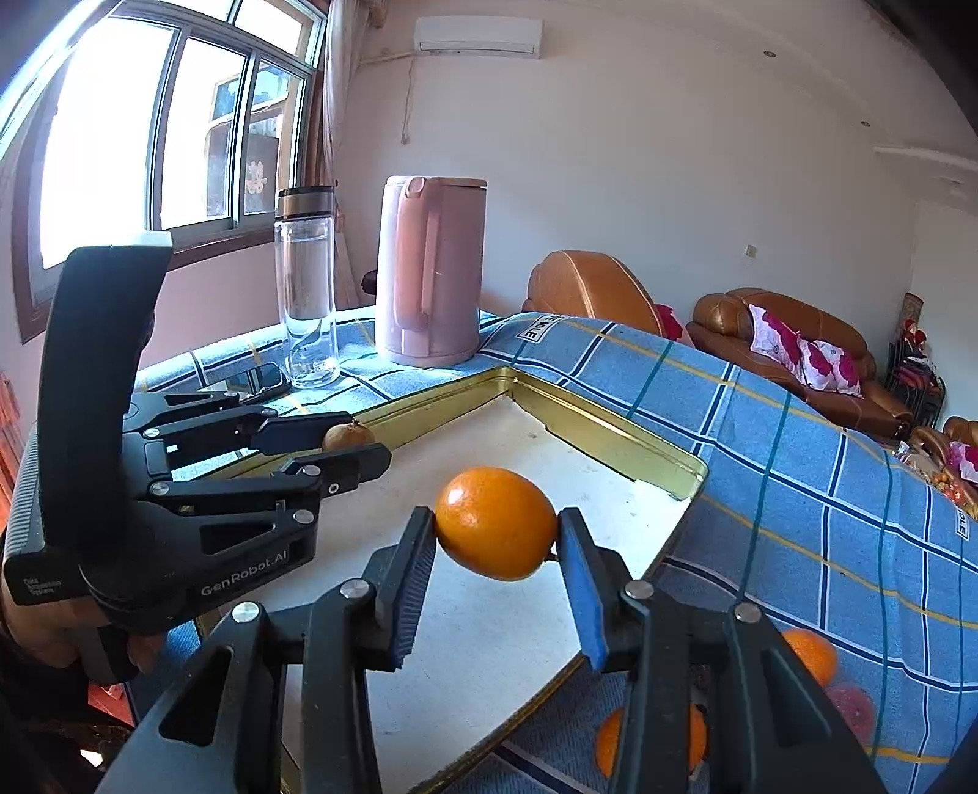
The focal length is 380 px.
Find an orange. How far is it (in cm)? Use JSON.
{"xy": [494, 519], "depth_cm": 10.4}
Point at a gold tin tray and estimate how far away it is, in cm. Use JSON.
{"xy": [616, 442], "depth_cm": 27.4}
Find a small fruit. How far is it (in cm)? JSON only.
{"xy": [341, 437], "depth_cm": 16.8}
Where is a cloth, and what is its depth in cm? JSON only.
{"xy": [806, 519], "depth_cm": 24.0}
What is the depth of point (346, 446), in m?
0.164
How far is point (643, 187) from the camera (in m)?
1.986
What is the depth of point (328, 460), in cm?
14.5
